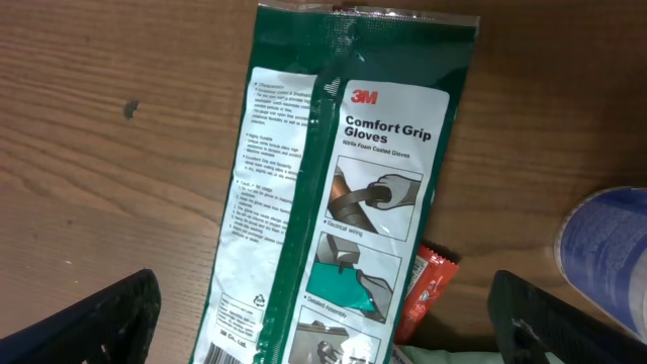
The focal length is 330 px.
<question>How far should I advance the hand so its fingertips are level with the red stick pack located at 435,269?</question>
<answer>3.8 in</answer>
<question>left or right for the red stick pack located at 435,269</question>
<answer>right</answer>
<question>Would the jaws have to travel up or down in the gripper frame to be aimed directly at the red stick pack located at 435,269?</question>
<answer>down</answer>
